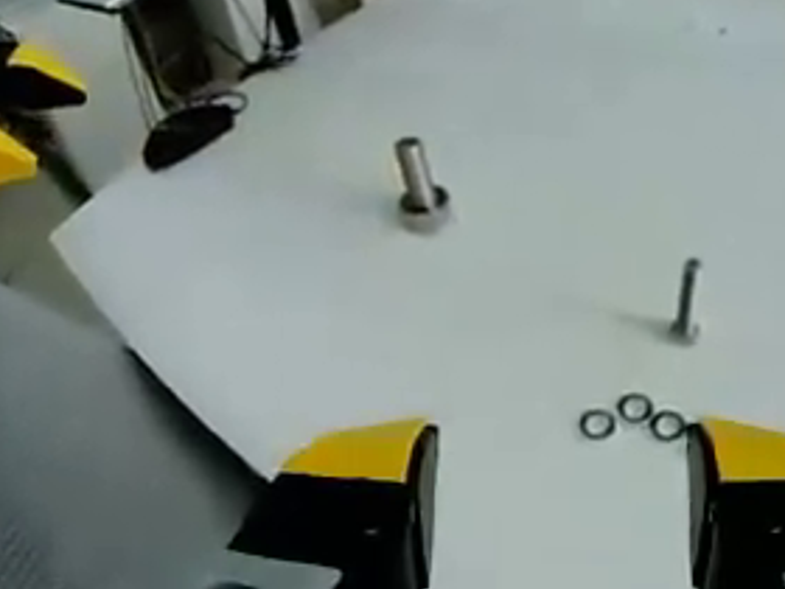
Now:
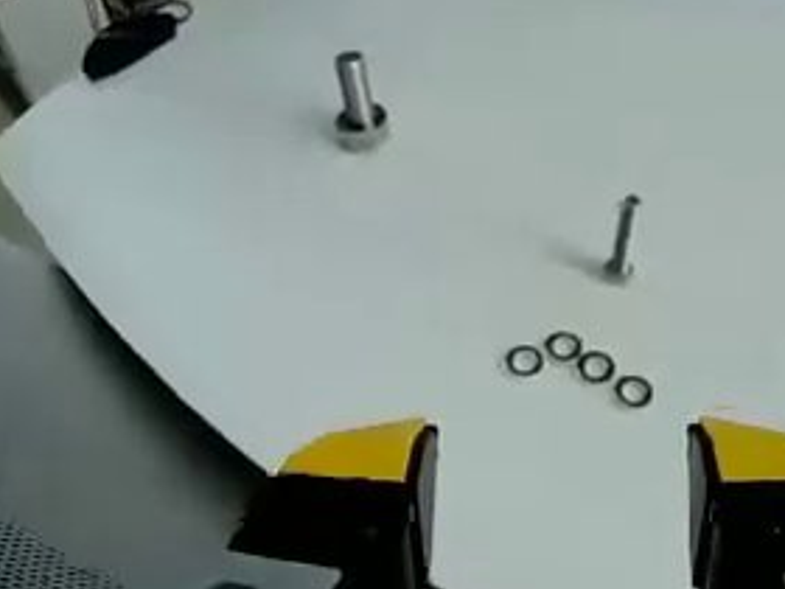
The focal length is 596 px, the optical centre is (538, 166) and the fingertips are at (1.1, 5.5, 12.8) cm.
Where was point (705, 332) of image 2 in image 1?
[771, 383]
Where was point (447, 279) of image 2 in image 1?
[516, 350]
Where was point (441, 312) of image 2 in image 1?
[511, 382]
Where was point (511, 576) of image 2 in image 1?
out of view
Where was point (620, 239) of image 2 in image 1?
[684, 301]
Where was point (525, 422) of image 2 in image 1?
[597, 481]
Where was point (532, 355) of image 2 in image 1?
[604, 418]
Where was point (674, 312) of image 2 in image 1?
[740, 364]
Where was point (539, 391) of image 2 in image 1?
[612, 452]
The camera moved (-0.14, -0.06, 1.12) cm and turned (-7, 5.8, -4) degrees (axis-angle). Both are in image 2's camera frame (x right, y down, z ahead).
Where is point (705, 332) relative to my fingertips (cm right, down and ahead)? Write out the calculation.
Match in image 1: (771, 383)
Lens distortion: too large to triangulate
Estimated depth ≈ 29.6 cm
Right of the camera ≈ 8.8 cm
Down from the camera ≈ 8.7 cm
Offset = (right, down, depth) - fingertips = (8.8, 8.7, 29.6) - (1.1, 5.5, 12.8) = (7.7, 3.2, 16.8) cm
Between the fingers? no
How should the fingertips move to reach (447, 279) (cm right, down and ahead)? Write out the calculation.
Match in image 1: (516, 350)
Lens distortion: small
With the camera's turn undone = (516, 350) rotated by (7, -5.8, 4) degrees = (447, 270)
Shift in y = 270 - 279 = -9 px, too small to triangulate
Estimated depth ≈ 31.9 cm
Right of the camera ≈ -5.0 cm
Down from the camera ≈ 6.2 cm
Offset = (right, down, depth) - fingertips = (-5.0, 6.2, 31.9) - (1.1, 5.5, 12.8) = (-6.1, 0.7, 19.1) cm
Between the fingers? no
